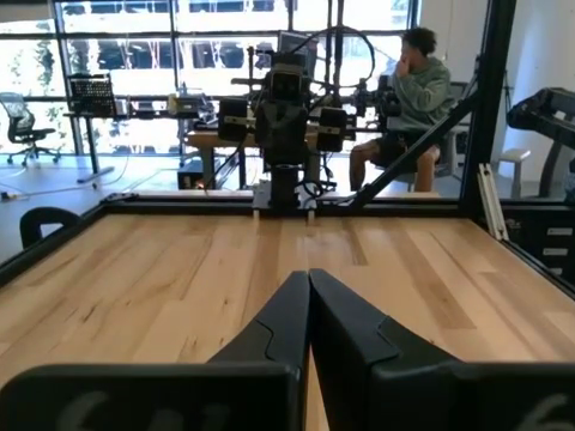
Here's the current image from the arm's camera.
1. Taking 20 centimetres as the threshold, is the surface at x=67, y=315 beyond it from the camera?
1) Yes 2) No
1) Yes
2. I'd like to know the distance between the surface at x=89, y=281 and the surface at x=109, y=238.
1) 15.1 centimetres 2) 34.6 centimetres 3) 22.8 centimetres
1) 15.1 centimetres
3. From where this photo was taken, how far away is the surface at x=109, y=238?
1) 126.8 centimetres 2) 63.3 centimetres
2) 63.3 centimetres
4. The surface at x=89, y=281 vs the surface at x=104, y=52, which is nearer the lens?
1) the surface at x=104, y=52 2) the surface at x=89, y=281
2) the surface at x=89, y=281
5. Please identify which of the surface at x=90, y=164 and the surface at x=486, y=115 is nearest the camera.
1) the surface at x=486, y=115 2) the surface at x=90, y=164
1) the surface at x=486, y=115
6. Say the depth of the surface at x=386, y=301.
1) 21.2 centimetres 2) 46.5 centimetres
2) 46.5 centimetres
